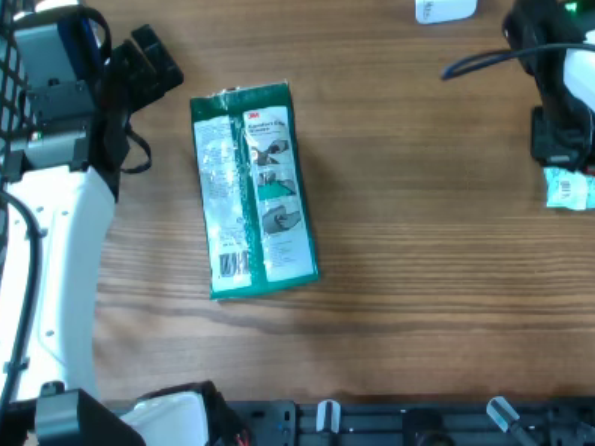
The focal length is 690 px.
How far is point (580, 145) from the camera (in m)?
0.726
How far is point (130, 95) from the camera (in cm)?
67.7
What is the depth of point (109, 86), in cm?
64.0
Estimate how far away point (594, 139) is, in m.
0.723
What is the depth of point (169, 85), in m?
0.724
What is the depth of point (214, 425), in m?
0.705
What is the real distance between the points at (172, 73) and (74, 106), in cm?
16.0
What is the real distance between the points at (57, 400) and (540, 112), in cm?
55.6
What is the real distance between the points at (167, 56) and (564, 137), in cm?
42.0
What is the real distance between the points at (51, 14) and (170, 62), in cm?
14.6
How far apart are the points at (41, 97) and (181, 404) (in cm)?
30.5
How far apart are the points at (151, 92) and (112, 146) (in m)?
0.166
